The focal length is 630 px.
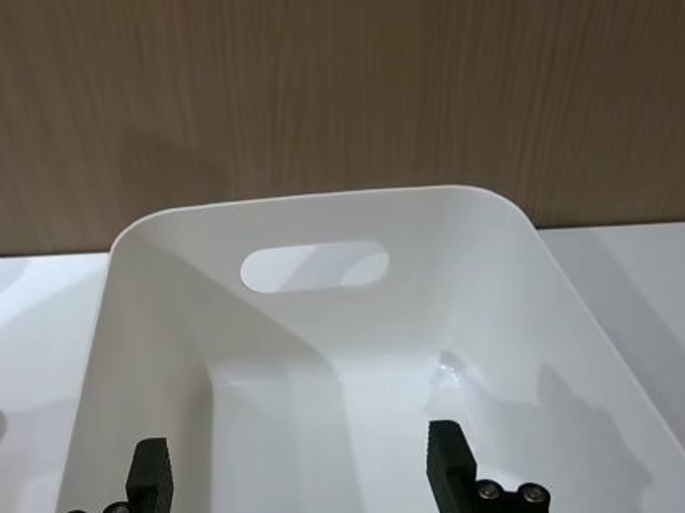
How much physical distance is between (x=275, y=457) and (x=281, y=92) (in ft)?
0.72

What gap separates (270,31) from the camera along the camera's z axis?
37.1 cm

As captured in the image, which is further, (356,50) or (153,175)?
(153,175)

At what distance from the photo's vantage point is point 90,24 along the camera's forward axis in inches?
14.09

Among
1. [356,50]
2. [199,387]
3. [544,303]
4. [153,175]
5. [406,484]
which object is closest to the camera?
[544,303]

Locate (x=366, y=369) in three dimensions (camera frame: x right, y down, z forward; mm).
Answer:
(13, 66, 374)

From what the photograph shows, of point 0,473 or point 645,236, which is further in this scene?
point 645,236

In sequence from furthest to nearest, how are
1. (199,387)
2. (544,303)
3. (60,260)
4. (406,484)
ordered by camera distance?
1. (60,260)
2. (199,387)
3. (406,484)
4. (544,303)

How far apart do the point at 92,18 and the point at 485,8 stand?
0.23 metres

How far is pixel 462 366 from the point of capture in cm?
36.9

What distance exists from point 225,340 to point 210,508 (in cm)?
9.1

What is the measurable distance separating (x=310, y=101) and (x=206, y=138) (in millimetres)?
74

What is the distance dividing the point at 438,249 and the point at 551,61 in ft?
0.50

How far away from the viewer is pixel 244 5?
0.36 m

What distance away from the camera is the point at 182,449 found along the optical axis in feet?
1.09

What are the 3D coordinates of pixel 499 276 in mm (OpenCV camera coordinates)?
(79, 10, 331)

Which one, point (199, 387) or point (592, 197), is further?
point (592, 197)

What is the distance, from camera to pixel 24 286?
1.441 feet

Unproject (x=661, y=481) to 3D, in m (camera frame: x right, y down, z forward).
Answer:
(0.111, 0.079, 0.230)

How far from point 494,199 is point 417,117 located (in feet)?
0.39

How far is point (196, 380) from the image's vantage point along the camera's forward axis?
0.36m

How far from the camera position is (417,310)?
0.36 metres

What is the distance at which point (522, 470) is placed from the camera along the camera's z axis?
32.0cm
